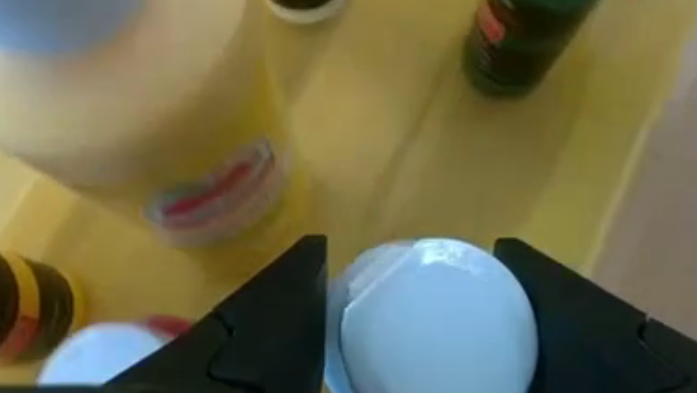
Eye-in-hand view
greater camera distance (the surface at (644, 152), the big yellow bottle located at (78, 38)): The surface at (644, 152)
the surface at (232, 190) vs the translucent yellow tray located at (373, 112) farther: The translucent yellow tray located at (373, 112)
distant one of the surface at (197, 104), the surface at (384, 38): The surface at (384, 38)
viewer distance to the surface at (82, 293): 21 cm
